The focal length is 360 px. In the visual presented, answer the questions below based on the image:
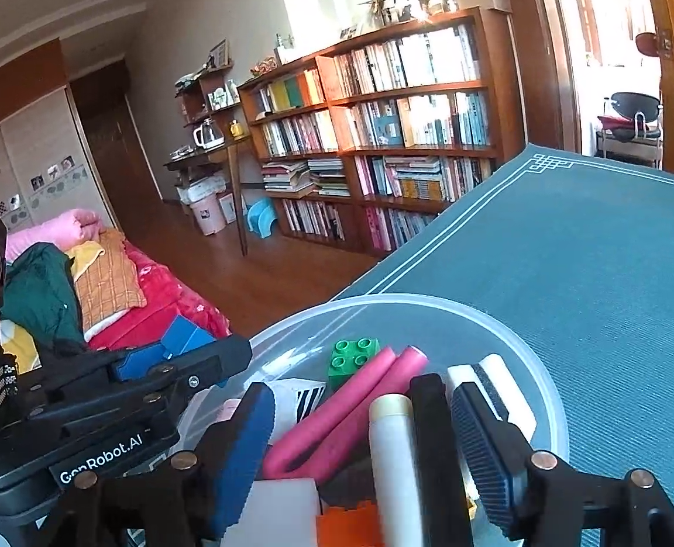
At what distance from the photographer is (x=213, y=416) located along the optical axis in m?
0.219

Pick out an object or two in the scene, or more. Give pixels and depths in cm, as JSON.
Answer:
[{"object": "bowl", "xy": [554, 393], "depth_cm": 14.9}, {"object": "white tube", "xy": [399, 492], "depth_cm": 12.1}]

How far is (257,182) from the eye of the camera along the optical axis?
2.381 meters

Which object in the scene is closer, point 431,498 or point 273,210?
point 431,498

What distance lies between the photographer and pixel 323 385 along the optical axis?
0.239 metres

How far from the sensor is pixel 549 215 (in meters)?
0.350

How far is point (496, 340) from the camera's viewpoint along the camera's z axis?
19.4 cm

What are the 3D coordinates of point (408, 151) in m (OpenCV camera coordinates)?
(0.285, -0.500, 1.385)

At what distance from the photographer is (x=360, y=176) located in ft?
5.534

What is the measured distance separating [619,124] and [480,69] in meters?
1.907

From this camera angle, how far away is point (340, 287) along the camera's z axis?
1705 millimetres

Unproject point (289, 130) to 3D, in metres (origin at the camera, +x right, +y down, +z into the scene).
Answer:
(-0.277, -0.823, 1.943)

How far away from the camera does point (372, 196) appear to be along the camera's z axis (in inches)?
67.22

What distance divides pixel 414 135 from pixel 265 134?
1096 millimetres

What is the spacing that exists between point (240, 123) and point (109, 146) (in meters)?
3.200

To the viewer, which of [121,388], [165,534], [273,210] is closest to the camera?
[165,534]

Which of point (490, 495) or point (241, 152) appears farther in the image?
point (241, 152)

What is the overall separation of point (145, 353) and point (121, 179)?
5304 mm
